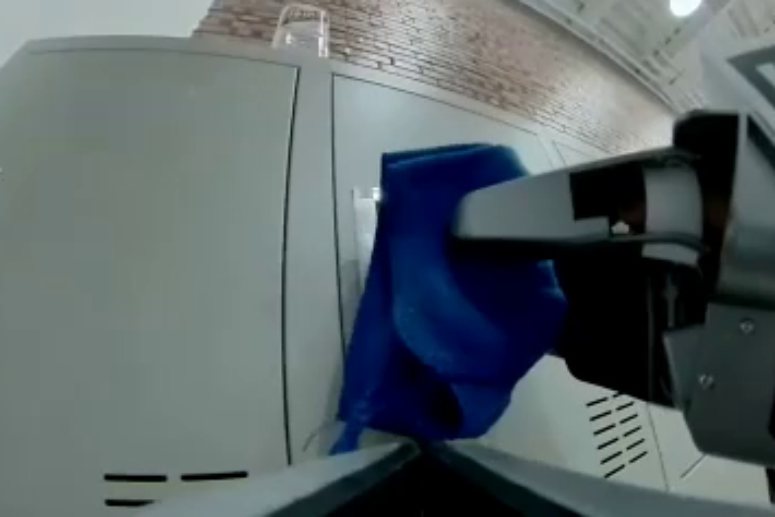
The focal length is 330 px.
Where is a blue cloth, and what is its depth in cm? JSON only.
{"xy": [455, 323], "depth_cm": 14.2}
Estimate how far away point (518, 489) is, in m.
0.071
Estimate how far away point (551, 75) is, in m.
1.883
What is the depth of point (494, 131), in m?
0.343
